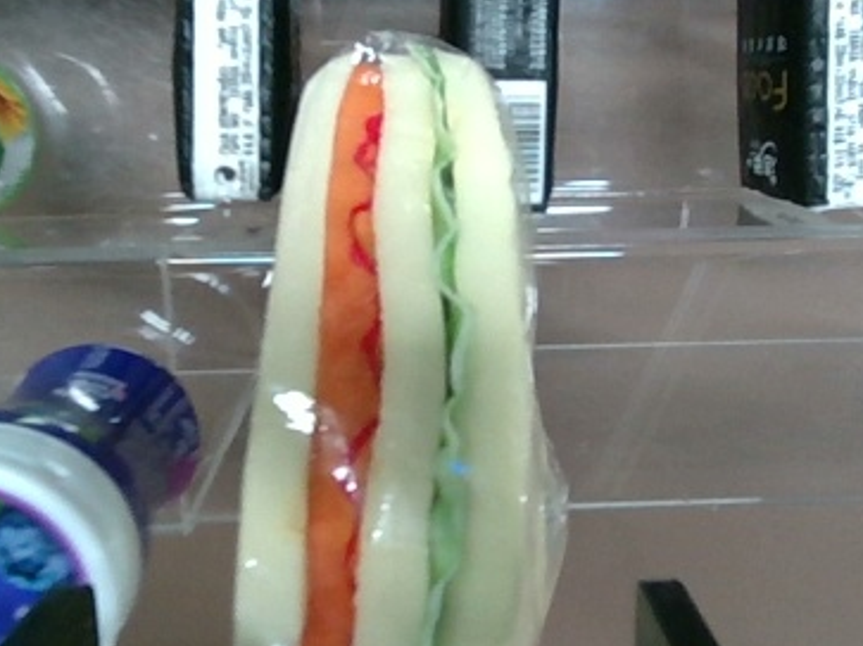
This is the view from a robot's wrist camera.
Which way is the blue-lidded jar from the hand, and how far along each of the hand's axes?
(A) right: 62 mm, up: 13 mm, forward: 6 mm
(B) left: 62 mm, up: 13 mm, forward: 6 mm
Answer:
B
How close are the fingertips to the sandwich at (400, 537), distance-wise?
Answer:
10 mm
